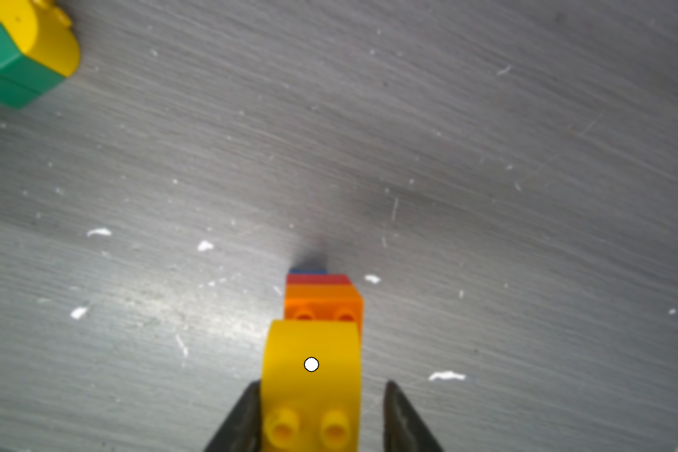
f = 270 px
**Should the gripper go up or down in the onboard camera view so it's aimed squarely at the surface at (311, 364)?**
up

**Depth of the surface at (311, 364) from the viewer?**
roughly 81 millimeters

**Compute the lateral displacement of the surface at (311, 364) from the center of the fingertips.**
left 6 millimeters

